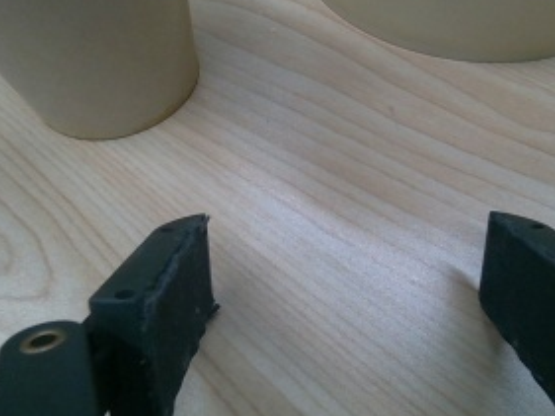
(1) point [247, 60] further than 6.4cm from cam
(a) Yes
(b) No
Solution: (a) Yes
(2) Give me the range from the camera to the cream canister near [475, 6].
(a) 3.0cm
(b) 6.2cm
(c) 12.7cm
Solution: (c) 12.7cm
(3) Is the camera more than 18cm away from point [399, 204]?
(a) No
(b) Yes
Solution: (a) No
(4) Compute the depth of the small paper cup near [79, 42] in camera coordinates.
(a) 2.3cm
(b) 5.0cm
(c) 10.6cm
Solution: (c) 10.6cm
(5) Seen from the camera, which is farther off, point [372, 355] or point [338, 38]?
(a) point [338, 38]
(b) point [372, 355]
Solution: (a) point [338, 38]
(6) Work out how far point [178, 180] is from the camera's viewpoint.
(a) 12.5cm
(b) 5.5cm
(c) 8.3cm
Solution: (a) 12.5cm
